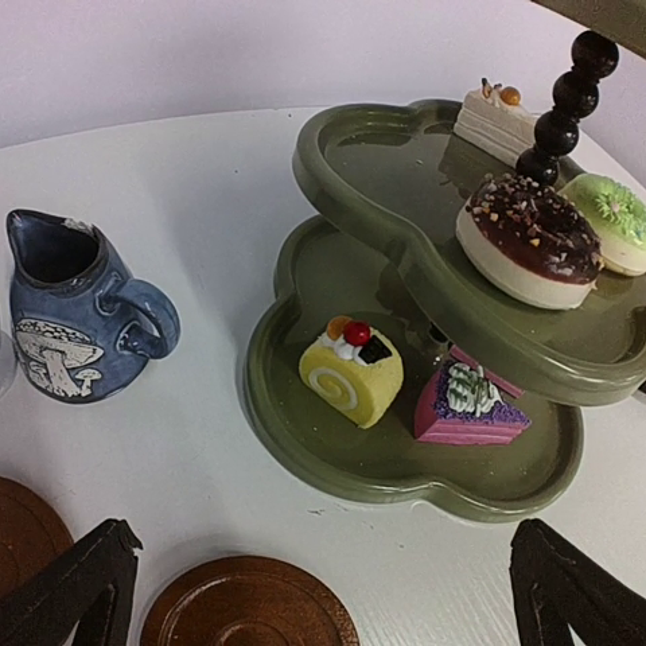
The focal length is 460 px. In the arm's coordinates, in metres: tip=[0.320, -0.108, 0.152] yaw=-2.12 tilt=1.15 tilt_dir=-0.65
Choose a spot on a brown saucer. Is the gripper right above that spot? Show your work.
Brown saucer: at (245, 606)
Going straight down, the gripper lands at: (264, 599)
Gap right in the picture ≈ -0.009 m
Gap up in the picture ≈ -0.004 m
Picture right, in the arm's axes = (cos(yaw), sin(yaw)) = (cos(-2.12), sin(-2.12)) = (-0.522, -0.853)
Picture up, in the arm's axes = (-sin(yaw), cos(yaw)) = (0.853, -0.522)
Move = gap right · picture right + gap up · picture up = -0.009 · (-0.522, -0.853) + (-0.004) · (0.853, -0.522) = (0.001, 0.010) m
New position = tip + move = (0.320, -0.108) + (0.001, 0.010) = (0.321, -0.098) m
Distance to move = √(0.001² + 0.010²) = 0.010 m
Lined up (within 0.02 m)? 0.010 < 0.02, so yes
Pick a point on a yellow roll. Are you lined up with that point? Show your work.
Yellow roll: at (350, 370)
Going straight down, the gripper lands at: (264, 599)
Gap right in the picture ≈ 0.037 m
Gap up in the picture ≈ 0.118 m
Picture right, in the arm's axes = (cos(yaw), sin(yaw)) = (cos(-2.12), sin(-2.12)) = (-0.522, -0.853)
Picture up, in the arm's axes = (-sin(yaw), cos(yaw)) = (0.853, -0.522)
Move = gap right · picture right + gap up · picture up = 0.037 · (-0.522, -0.853) + 0.118 · (0.853, -0.522) = (0.081, -0.093) m
New position = tip + move = (0.320, -0.108) + (0.081, -0.093) = (0.401, -0.201) m
Distance to move = √(0.081² + (-0.093)²) = 0.123 m
Lined up (within 0.02 m)? 0.123 ≥ 0.02, so no
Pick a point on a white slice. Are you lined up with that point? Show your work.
White slice: at (497, 119)
Going straight down, the gripper lands at: (264, 599)
Gap right in the picture ≈ 0.109 m
Gap up in the picture ≈ 0.243 m
Picture right, in the arm's axes = (cos(yaw), sin(yaw)) = (cos(-2.12), sin(-2.12)) = (-0.522, -0.853)
Picture up, in the arm's axes = (-sin(yaw), cos(yaw)) = (0.853, -0.522)
Move = gap right · picture right + gap up · picture up = 0.109 · (-0.522, -0.853) + 0.243 · (0.853, -0.522) = (0.150, -0.220) m
New position = tip + move = (0.320, -0.108) + (0.150, -0.220) = (0.470, -0.328) m
Distance to move = √(0.150² + (-0.220)²) = 0.266 m
Lined up (within 0.02 m)? 0.266 ≥ 0.02, so no
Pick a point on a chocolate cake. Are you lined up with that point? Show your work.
Chocolate cake: at (528, 242)
Going straight down, the gripper lands at: (264, 599)
Gap right in the picture ≈ 0.078 m
Gap up in the picture ≈ 0.109 m
Picture right, in the arm's axes = (cos(yaw), sin(yaw)) = (cos(-2.12), sin(-2.12)) = (-0.522, -0.853)
Picture up, in the arm's axes = (-sin(yaw), cos(yaw)) = (0.853, -0.522)
Move = gap right · picture right + gap up · picture up = 0.078 · (-0.522, -0.853) + 0.109 · (0.853, -0.522) = (0.052, -0.123) m
New position = tip + move = (0.320, -0.108) + (0.052, -0.123) = (0.372, -0.231) m
Distance to move = √(0.052² + (-0.123)²) = 0.134 m
Lined up (within 0.02 m)? 0.134 ≥ 0.02, so no
